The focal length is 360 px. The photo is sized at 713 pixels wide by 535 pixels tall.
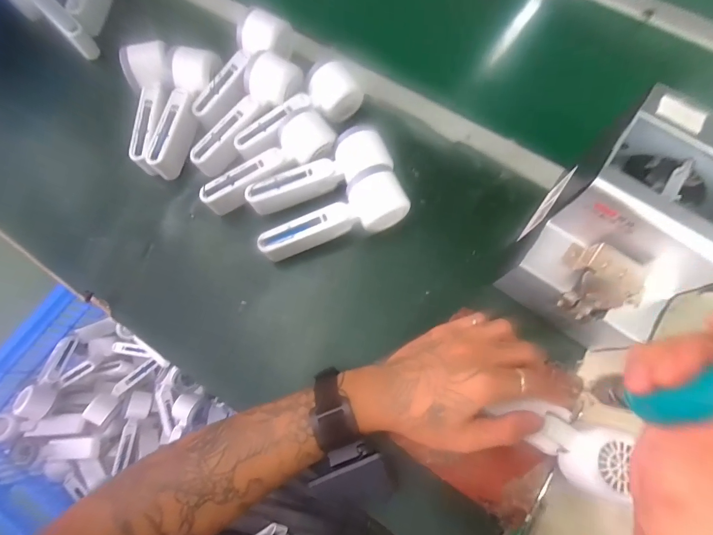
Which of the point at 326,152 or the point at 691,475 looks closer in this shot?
the point at 691,475

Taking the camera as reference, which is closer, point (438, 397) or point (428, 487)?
point (438, 397)

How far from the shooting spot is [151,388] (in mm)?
770

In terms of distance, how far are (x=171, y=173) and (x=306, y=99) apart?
183 mm

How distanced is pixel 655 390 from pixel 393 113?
1.265 ft

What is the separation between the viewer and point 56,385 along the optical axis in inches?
26.76

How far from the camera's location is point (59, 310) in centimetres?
67.6

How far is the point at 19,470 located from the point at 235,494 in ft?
2.265

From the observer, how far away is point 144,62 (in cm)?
42.3

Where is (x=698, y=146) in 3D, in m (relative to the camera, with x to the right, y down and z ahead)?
(0.273, -0.096, 0.284)

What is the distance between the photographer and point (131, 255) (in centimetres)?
40.5

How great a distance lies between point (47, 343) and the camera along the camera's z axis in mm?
692

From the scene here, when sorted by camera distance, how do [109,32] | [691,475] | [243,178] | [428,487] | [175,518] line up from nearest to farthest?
[691,475]
[175,518]
[428,487]
[243,178]
[109,32]

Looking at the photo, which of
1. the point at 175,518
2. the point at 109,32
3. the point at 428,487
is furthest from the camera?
the point at 109,32

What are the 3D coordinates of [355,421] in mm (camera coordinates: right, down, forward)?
(0, 123, 287)

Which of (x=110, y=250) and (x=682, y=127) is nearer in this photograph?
(x=682, y=127)

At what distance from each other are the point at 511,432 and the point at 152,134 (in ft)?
1.551

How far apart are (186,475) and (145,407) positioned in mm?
597

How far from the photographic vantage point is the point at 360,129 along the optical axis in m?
0.403

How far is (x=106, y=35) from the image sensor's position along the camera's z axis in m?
0.486

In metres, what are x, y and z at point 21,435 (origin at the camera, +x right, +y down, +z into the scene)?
(-0.610, 0.306, 0.650)

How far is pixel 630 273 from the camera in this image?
0.961 feet

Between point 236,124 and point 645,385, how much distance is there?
427 mm
